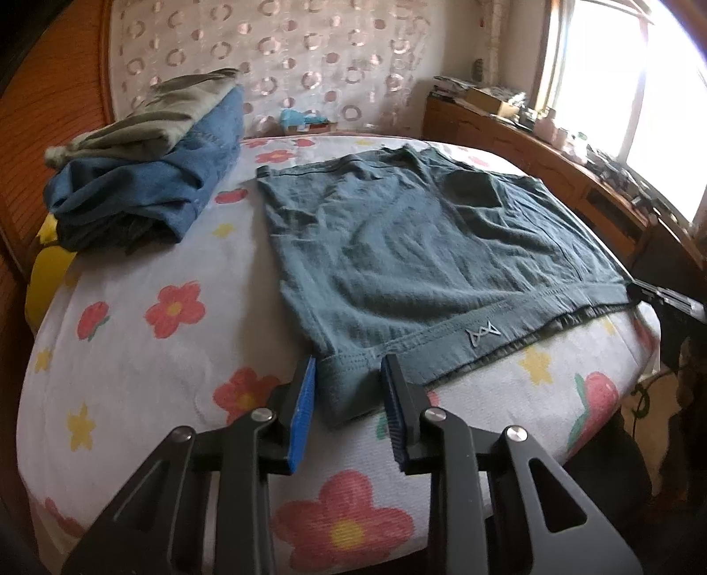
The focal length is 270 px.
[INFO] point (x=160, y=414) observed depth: 9.9 centimetres
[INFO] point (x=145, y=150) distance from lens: 13.0 centimetres
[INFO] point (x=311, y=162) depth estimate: 30.5 centimetres
